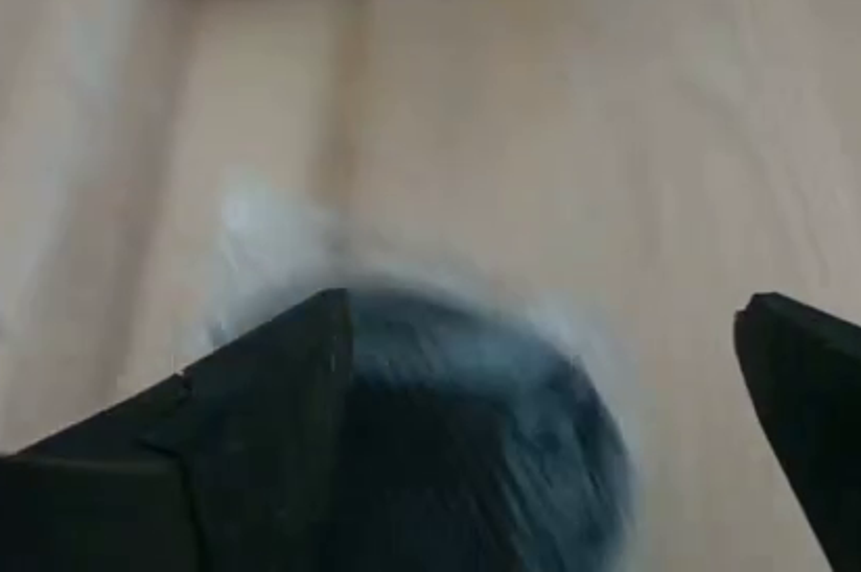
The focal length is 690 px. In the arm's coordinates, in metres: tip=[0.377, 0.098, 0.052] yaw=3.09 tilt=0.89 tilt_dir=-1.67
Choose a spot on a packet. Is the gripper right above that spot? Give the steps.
Packet: pixel (454, 416)
Where the gripper would land: (513, 394)
Offset right in the picture ≈ -0.013 m
Offset up in the picture ≈ -0.005 m
Picture right, in the arm's axes = (cos(yaw), sin(yaw)) = (cos(3.09), sin(3.09)) = (-0.999, 0.052)
Picture up, in the arm's axes = (-sin(yaw), cos(yaw)) = (-0.052, -0.999)
Move = offset right * picture right + offset up * picture up = -0.013 * (-0.999, 0.052) + (-0.005) * (-0.052, -0.999) = (0.013, 0.004) m
Goal = tip + move = (0.377, 0.098) + (0.013, 0.004) = (0.390, 0.102) m
Length of the move = sqrt(0.013^2 + 0.004^2) = 0.014 m
Lined up (within 0.02 m)? 0.014 < 0.02, so yes
